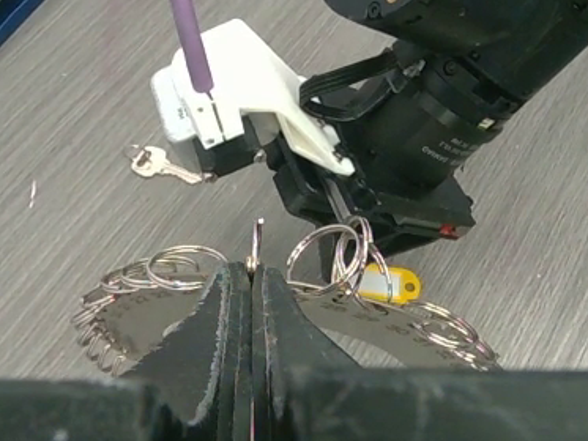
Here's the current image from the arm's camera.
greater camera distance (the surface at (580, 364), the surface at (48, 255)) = The surface at (48, 255).
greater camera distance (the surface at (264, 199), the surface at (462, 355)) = The surface at (264, 199).
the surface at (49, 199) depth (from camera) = 42.6 centimetres.
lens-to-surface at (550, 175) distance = 40.1 centimetres.
